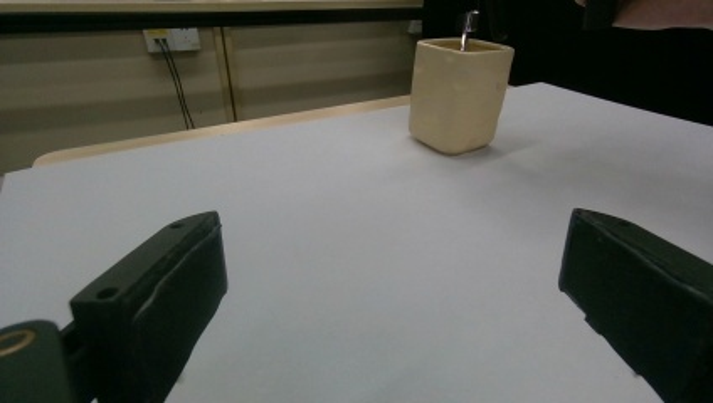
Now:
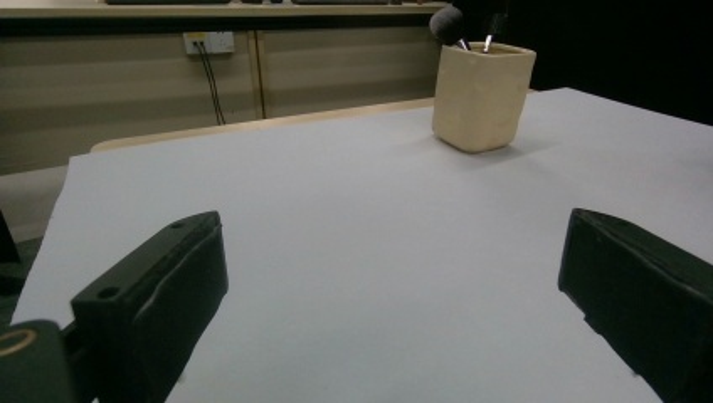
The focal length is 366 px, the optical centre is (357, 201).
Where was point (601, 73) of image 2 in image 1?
[572, 66]
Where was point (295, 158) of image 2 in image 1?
[263, 167]
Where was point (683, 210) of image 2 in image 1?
[667, 210]
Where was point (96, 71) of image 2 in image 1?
[48, 71]
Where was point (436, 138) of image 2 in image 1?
[413, 140]
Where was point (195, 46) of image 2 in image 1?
[158, 43]
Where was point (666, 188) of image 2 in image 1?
[648, 187]
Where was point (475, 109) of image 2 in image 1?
[453, 110]
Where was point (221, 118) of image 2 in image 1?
[189, 120]
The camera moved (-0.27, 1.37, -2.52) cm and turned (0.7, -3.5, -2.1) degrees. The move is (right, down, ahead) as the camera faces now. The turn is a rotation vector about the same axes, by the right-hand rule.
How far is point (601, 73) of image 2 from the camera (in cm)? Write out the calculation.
In image 1: (572, 66)
Lens distortion: small
Without the rotation = (572, 66) rotated by (-0.7, 3.5, 2.1) degrees = (607, 74)
Parallax in x = 607 - 601 = 6 px, too small to triangulate
Estimated depth ≈ 99.7 cm
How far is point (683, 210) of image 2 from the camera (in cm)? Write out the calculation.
In image 1: (667, 210)
Lens distortion: small
Without the rotation = (667, 210) rotated by (-0.7, 3.5, 2.1) degrees = (707, 228)
Parallax in x = 707 - 683 = 24 px
Pixels from centre = 707 - 357 = 350 px
Depth = (focal length · move right - pixels from centre · move ahead) / parallax = (366 · (-0.27) - 350 · (-2.52)) / 24 = (-98.82 - (-882)) / 24 = 783.18 / 24 = 32.6 cm
